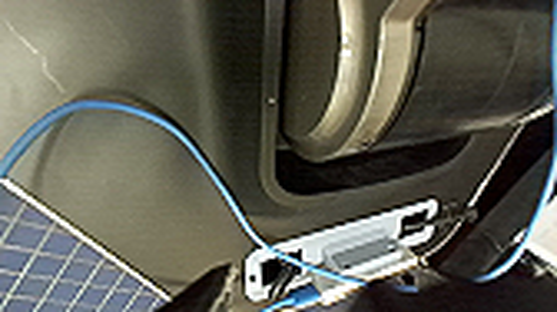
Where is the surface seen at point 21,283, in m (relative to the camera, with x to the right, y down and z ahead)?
(-0.436, 0.206, 0.508)

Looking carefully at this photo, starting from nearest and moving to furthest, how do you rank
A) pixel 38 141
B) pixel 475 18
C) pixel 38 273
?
pixel 475 18, pixel 38 141, pixel 38 273

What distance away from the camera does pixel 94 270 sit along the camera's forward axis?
555 millimetres

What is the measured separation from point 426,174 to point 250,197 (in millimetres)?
156

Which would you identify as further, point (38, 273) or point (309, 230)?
point (38, 273)

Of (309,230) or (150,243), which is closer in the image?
(150,243)

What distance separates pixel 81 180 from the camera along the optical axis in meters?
0.173

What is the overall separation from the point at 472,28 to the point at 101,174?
0.676 feet

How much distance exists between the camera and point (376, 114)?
0.131 metres

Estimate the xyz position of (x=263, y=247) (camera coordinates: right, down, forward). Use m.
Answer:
(-0.009, 0.069, 0.246)

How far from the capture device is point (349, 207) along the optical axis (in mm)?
267

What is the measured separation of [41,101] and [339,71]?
151 millimetres

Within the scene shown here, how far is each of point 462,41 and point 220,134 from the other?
0.453 feet

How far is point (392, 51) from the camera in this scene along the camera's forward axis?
0.382 feet

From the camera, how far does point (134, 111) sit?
0.517 ft

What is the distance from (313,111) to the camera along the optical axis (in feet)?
0.504

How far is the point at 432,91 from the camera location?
0.434 feet
